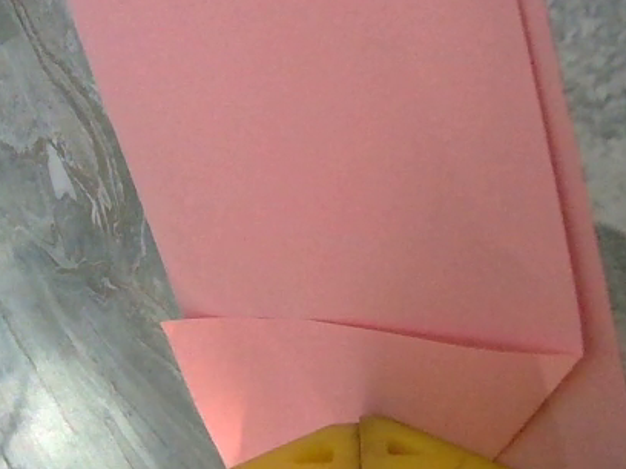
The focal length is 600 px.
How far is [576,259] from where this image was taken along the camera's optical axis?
5.7 centimetres

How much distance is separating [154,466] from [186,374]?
0.246ft

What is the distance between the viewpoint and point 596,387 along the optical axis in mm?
59

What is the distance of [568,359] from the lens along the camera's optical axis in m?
0.06

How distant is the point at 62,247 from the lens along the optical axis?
0.21m

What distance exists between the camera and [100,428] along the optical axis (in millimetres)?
253

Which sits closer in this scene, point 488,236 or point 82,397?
point 488,236

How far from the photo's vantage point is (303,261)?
9.5 centimetres

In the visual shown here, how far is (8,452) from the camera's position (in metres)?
0.63

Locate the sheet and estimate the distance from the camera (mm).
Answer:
[322,117], 80 mm

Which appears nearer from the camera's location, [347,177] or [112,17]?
[347,177]

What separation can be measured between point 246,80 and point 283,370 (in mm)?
52

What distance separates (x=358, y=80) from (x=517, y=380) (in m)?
0.04

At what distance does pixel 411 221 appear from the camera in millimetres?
73

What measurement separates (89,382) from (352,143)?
0.20 m

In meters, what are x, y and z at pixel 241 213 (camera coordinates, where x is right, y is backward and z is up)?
(-0.012, -0.105, 0.004)

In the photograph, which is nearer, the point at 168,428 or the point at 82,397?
the point at 168,428

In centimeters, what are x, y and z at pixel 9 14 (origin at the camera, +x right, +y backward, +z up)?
(-8.7, -17.6, 6.4)
